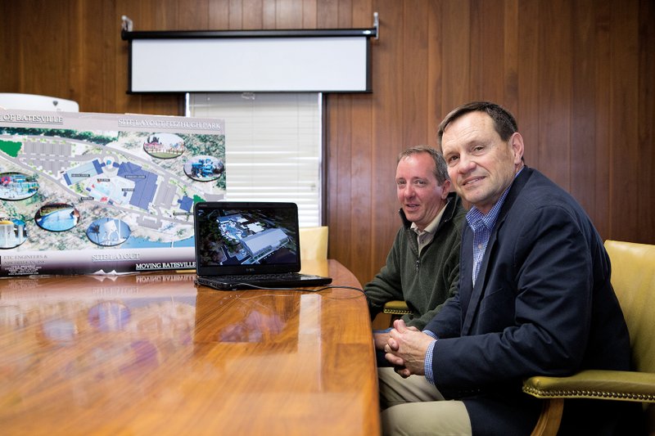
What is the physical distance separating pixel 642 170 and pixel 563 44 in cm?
109

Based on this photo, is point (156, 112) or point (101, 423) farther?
point (156, 112)

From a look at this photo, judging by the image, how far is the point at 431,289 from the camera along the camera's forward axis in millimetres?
2102

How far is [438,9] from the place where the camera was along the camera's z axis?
4086mm

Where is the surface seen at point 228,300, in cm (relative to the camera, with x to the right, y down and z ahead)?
(-25, 21, 142)

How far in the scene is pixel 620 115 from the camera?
405cm

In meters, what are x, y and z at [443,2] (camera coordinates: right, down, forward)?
(0.86, -1.60, 4.09)

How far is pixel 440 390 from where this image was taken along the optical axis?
1.28 m

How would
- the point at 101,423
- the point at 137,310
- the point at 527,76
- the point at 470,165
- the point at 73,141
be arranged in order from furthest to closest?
the point at 527,76 > the point at 73,141 > the point at 470,165 > the point at 137,310 > the point at 101,423

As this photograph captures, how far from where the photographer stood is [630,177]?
4.05m

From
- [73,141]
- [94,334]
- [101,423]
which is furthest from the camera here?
[73,141]

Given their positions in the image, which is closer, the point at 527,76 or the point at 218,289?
the point at 218,289

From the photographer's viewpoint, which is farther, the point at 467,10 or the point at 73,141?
the point at 467,10

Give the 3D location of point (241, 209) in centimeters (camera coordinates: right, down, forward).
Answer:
(-29, -3, 189)

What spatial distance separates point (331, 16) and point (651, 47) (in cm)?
236

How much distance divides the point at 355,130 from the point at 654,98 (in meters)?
2.20

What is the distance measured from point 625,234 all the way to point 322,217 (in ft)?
7.35

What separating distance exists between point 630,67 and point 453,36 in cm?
131

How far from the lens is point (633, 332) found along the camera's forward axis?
4.48 ft

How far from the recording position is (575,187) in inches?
161

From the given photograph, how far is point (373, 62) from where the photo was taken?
4.11m

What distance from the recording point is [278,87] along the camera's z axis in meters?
4.10

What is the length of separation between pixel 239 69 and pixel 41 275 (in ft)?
8.56
